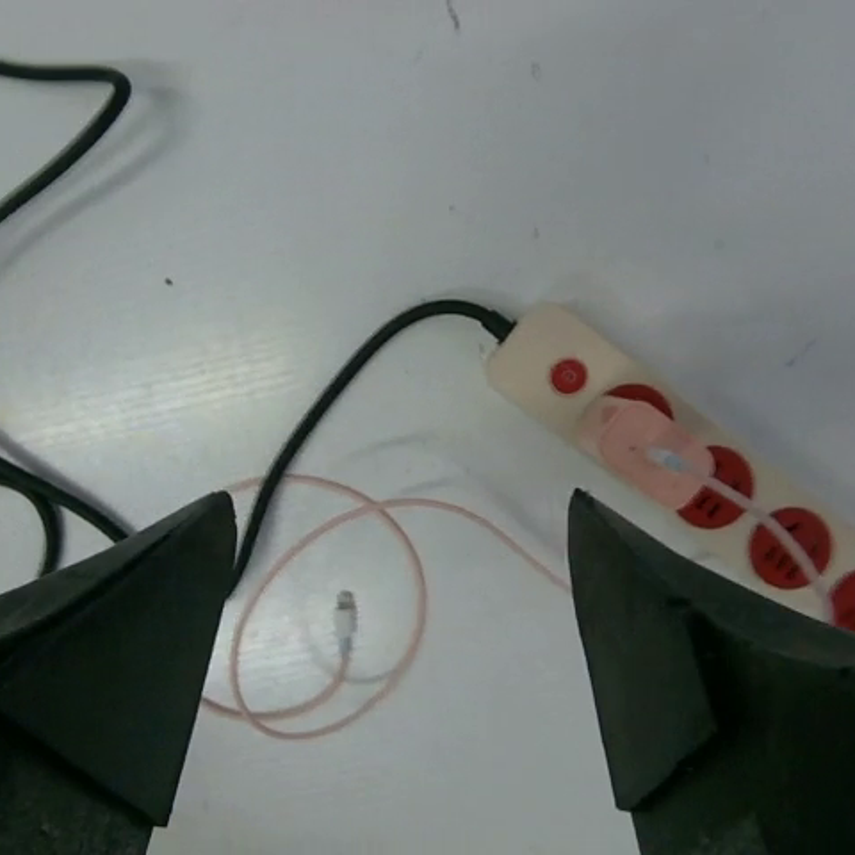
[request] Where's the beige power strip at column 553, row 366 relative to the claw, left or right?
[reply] right
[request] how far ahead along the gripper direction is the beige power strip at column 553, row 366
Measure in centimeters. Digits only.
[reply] 13.4
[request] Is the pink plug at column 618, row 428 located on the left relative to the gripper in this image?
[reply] no
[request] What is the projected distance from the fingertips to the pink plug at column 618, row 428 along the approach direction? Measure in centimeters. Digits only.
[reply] 8.3
